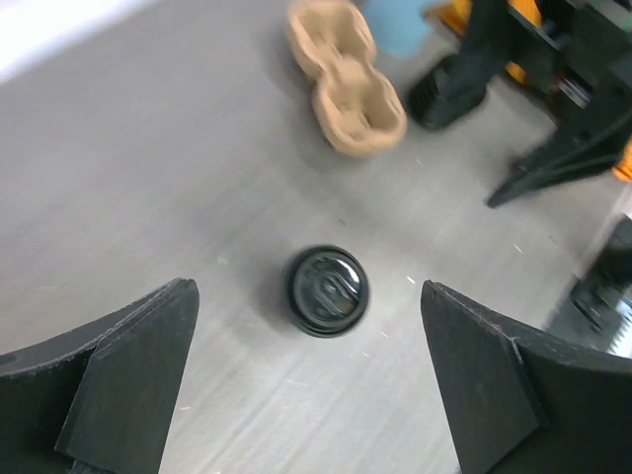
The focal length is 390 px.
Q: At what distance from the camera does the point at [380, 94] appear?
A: 50.4 cm
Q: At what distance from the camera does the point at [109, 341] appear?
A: 8.5 cm
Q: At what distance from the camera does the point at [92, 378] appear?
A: 7.8 cm
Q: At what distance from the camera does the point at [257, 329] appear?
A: 44.3 cm
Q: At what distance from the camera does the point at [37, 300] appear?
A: 39.2 cm
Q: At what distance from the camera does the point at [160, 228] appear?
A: 44.3 cm
